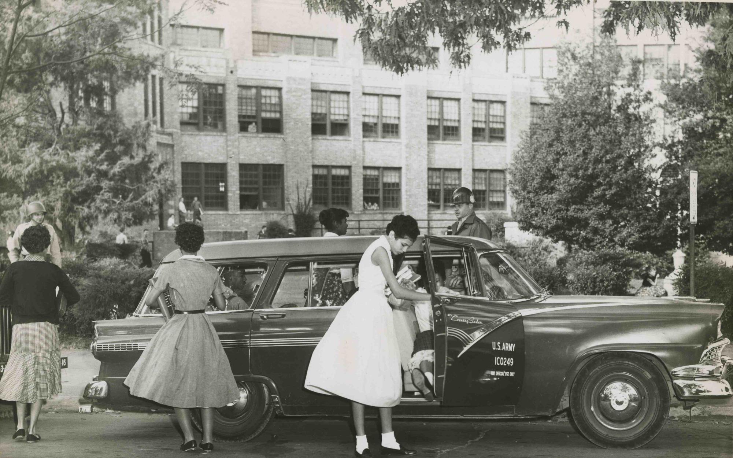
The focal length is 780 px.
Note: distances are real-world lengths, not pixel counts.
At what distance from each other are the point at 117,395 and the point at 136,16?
56.0 feet

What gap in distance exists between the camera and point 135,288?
14.4m

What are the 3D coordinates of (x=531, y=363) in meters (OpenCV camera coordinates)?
(1.42, 1.16, 6.75)

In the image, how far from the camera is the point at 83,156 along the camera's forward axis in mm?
24312

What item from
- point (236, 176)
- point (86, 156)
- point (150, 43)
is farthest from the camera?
point (236, 176)

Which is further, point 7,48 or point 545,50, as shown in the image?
point 545,50

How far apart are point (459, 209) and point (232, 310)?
3.25 metres

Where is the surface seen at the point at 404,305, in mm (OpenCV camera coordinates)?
(338, 669, 6891)

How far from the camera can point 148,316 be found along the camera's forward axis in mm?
7348

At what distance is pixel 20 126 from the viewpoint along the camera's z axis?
21.8m

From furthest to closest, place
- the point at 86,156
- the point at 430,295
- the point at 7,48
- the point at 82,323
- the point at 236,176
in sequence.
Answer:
the point at 236,176
the point at 86,156
the point at 7,48
the point at 82,323
the point at 430,295

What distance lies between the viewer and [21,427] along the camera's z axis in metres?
7.33

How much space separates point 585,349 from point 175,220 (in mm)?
27296

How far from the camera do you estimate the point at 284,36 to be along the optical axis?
35.6 meters

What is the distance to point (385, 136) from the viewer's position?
38.2m

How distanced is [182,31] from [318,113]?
283 inches

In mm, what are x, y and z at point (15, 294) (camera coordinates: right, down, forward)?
(-3219, 596, 7180)

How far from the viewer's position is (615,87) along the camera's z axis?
25.8 m

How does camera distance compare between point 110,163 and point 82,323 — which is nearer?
point 82,323

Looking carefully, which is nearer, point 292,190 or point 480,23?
point 480,23

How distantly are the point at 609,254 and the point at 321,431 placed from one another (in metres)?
16.2

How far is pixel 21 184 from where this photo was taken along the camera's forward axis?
22.2 m

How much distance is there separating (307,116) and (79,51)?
16002 mm
